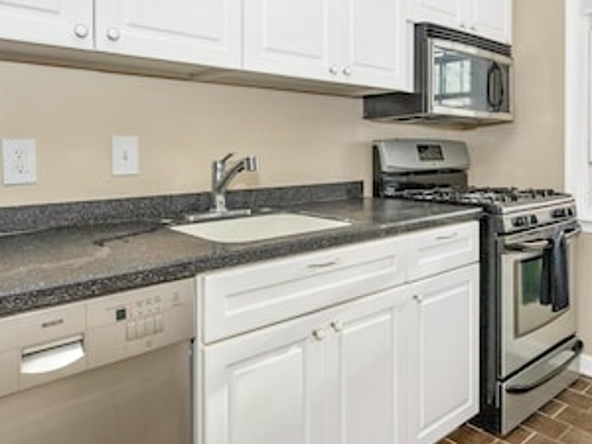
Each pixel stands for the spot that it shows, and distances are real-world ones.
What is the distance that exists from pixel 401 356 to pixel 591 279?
1.52m

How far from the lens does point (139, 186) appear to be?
1794 mm

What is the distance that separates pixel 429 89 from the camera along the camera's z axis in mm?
2268

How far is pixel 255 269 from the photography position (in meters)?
1.38

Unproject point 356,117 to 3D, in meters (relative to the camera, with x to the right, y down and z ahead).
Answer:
(0.30, -0.55, 2.50)

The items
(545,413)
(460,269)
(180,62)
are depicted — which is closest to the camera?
(180,62)

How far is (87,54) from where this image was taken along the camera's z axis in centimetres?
141

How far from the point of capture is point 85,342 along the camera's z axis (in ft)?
3.65

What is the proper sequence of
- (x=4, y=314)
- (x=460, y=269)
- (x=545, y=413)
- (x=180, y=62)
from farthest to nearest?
(x=545, y=413), (x=460, y=269), (x=180, y=62), (x=4, y=314)

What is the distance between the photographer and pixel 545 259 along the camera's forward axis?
239 centimetres

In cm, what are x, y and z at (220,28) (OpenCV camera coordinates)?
(-25, -64, 157)

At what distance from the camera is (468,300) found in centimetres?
216

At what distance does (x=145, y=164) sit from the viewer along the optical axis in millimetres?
1799

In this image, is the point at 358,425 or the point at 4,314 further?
the point at 358,425

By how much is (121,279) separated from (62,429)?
1.00 ft

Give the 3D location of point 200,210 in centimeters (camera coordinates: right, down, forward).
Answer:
(-36, -7, 196)

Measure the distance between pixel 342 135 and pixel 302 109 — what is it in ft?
0.93

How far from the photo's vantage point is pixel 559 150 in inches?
109

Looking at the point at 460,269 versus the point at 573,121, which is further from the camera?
the point at 573,121

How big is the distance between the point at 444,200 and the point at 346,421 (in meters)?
1.11

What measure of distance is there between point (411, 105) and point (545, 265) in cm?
96

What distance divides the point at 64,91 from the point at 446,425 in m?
1.86

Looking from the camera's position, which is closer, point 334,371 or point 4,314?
point 4,314
